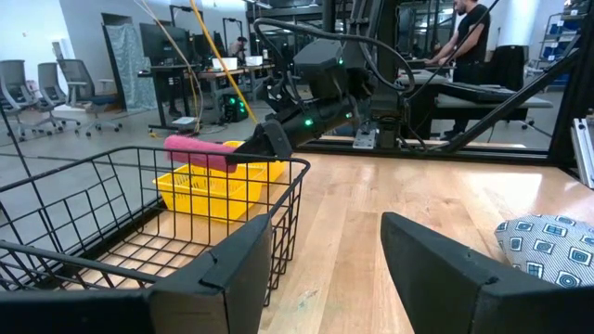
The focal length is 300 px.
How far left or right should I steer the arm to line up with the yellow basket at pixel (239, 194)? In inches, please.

4.1 in left

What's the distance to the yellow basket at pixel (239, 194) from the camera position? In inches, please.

about 18.5 in

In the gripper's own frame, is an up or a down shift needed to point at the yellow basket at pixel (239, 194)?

down

